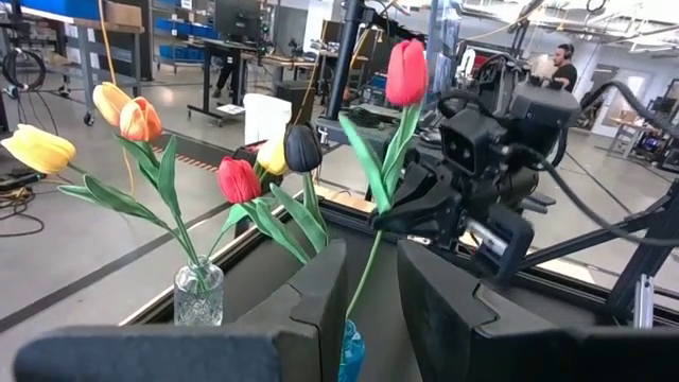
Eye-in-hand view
I need the approach-axis distance from the fingertips to the dark tulip at (303, 149). Measure in mm. No need to be exact.
About 210 millimetres
I need the approach-axis distance from the fingertips to the red tulip at (406, 71). Measure in mm. No need to be exact.
About 188 millimetres
To line the tool tip up with the red tulip at (406, 71), do you move up or down in the image?
Up
